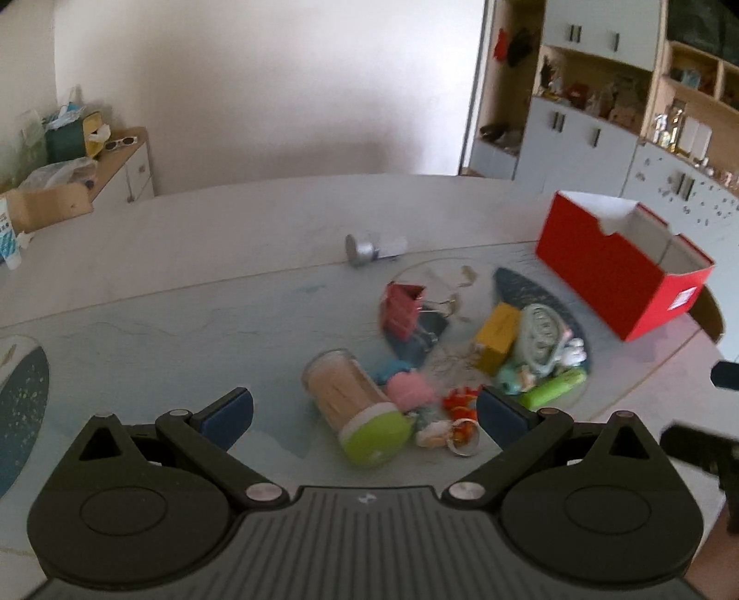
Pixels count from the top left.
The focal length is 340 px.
> Please estimate how far the spot at pixel (270, 48) lies from the spot at pixel (578, 60).
A: 737 centimetres B: 227 centimetres C: 126 centimetres D: 409 centimetres
B
> farther from camera: the spot at pixel (607, 94) or the spot at pixel (270, 48)?
A: the spot at pixel (270, 48) B: the spot at pixel (607, 94)
B
> distance from the spot at pixel (229, 172) to the spot at pixel (96, 480)?
A: 129 centimetres B: 250 centimetres
A
> How big is the depth gap between the spot at pixel (578, 60) and the spot at pixel (96, 480)?
A: 163 centimetres B: 88 centimetres C: 301 centimetres
A
> How far is the spot at pixel (229, 172) from where the picture was taken?
A: 224 centimetres B: 113 centimetres
B
> The spot at pixel (593, 178) to the spot at pixel (336, 133), how far?
A: 188 centimetres B: 47 centimetres C: 94 centimetres
A
